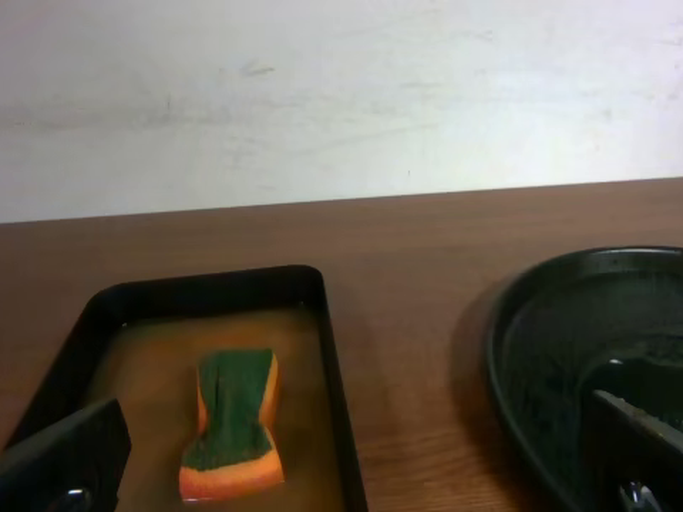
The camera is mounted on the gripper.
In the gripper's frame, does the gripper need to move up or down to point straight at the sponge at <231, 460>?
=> For pointing at the sponge at <231, 460>, the required vertical shift in the end effector's frame is down.
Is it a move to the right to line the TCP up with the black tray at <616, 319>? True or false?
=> True.
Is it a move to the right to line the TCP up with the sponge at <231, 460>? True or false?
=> False.
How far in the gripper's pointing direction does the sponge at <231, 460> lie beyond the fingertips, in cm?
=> Roughly 10.5 centimetres ahead of the tips.
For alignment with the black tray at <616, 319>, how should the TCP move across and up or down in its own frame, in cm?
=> You'd move 21.9 centimetres to the right and 14.5 centimetres down.
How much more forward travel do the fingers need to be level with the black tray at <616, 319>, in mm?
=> Approximately 255 millimetres.
